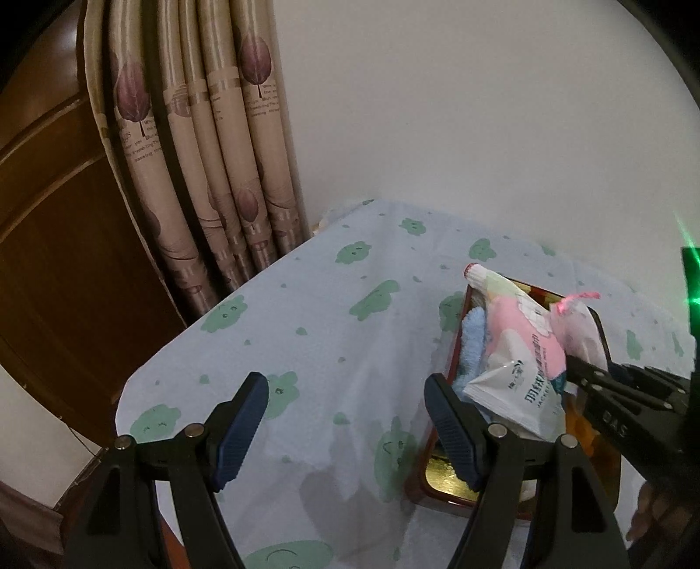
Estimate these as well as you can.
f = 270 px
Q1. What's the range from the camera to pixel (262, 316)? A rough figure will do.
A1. 29 cm

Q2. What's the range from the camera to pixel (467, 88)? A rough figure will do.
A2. 30 cm

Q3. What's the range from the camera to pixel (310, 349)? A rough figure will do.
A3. 26 cm

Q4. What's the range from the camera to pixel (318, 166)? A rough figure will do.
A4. 59 cm

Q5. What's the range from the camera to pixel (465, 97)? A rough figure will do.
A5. 31 cm

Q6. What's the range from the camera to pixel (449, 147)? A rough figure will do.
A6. 39 cm

